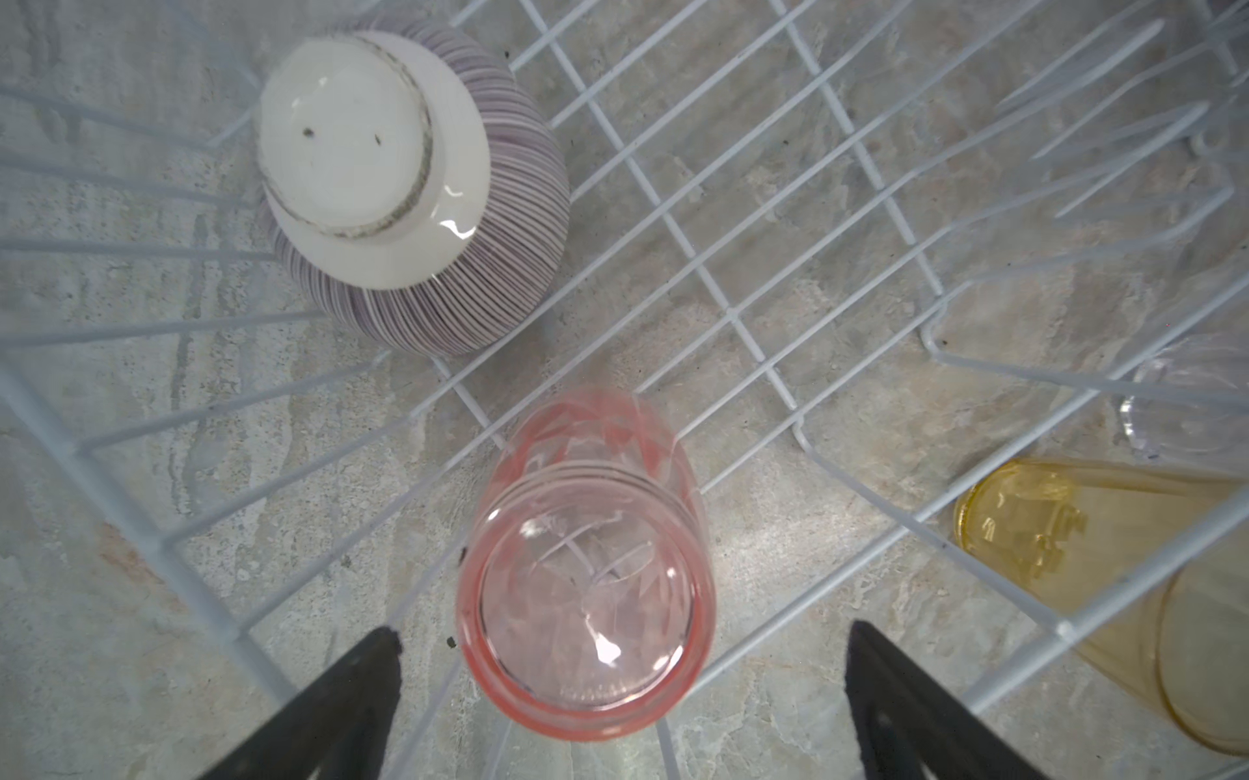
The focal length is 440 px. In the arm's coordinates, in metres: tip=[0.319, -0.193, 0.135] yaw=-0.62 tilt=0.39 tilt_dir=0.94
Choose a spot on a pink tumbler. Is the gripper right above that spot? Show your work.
Pink tumbler: at (587, 662)
Where the gripper would land: (610, 619)
Offset right in the picture ≈ -0.005 m
Offset up in the picture ≈ -0.010 m
Picture right, in the arm's axes = (cos(yaw), sin(yaw)) = (cos(-0.62), sin(-0.62)) = (0.814, -0.581)
Picture up, in the arm's axes = (-sin(yaw), cos(yaw)) = (0.581, 0.814)
Move = offset right × picture right + offset up × picture up = -0.005 × (0.814, -0.581) + (-0.010) × (0.581, 0.814) = (-0.010, -0.005) m
Target = tip + move = (0.319, -0.193) + (-0.010, -0.005) = (0.309, -0.198) m
Distance to move = √((-0.010)² + (-0.005)²) = 0.011 m
Lined up (within 0.02 m)? 0.011 < 0.02, so yes
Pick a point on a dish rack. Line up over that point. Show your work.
Dish rack: at (1069, 177)
Where the gripper would land: (610, 619)
Offset right in the picture ≈ 0.219 m
Offset up in the picture ≈ 0.140 m
Picture right, in the arm's axes = (cos(yaw), sin(yaw)) = (cos(-0.62), sin(-0.62)) = (0.814, -0.581)
Picture up, in the arm's axes = (-sin(yaw), cos(yaw)) = (0.581, 0.814)
Move = offset right × picture right + offset up × picture up = 0.219 × (0.814, -0.581) + 0.140 × (0.581, 0.814) = (0.260, -0.013) m
Target = tip + move = (0.319, -0.193) + (0.260, -0.013) = (0.579, -0.206) m
Distance to move = √(0.260² + (-0.013)²) = 0.260 m
Lined up already (within 0.02 m)? 0.260 ≥ 0.02, so no
